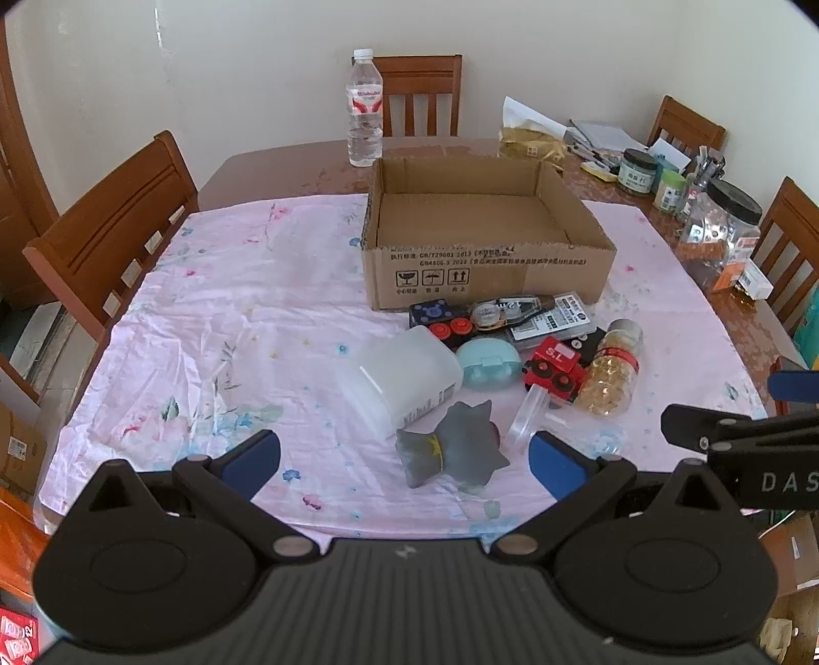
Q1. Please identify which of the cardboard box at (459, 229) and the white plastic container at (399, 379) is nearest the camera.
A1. white plastic container

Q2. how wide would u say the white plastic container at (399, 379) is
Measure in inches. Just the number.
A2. 3.4

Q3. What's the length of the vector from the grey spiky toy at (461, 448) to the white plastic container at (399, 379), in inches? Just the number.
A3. 2.8

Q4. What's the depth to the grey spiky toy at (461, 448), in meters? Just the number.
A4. 0.246

